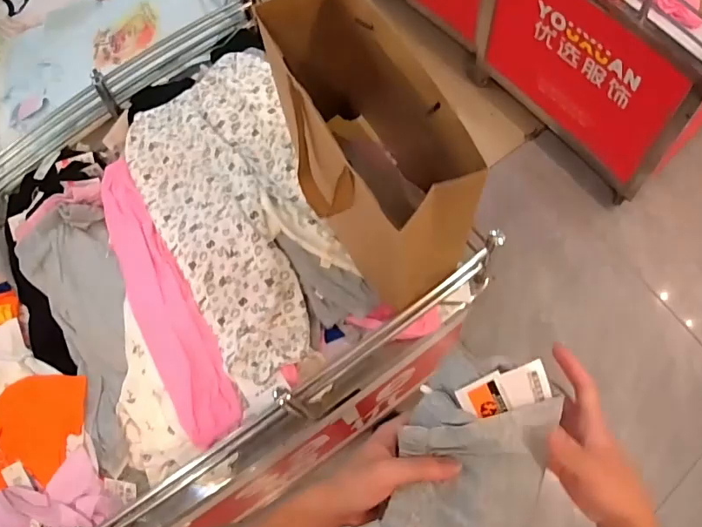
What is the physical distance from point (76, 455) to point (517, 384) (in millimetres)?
709

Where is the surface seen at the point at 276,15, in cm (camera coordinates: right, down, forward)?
(-8.7, -26.5, 53.1)

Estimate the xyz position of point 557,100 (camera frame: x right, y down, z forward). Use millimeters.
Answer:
(672, -536, 1602)

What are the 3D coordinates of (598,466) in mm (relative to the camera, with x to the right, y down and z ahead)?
(183, 157, 353)

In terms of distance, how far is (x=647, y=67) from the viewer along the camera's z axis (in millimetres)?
1185

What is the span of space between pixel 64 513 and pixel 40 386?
22.0 centimetres

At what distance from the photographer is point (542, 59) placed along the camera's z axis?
1549mm

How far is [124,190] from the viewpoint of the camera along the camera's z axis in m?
0.902

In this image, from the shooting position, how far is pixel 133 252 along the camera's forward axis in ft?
2.847

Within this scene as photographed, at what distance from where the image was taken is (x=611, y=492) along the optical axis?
0.349 meters

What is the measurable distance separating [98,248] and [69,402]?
0.278 metres

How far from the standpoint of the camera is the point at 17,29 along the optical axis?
1.220 meters

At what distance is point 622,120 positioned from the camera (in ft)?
4.606

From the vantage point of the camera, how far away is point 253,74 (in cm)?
93.2

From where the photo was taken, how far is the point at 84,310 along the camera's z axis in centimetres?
86.0

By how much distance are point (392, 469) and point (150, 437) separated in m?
0.543

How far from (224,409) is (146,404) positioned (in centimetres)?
13.4
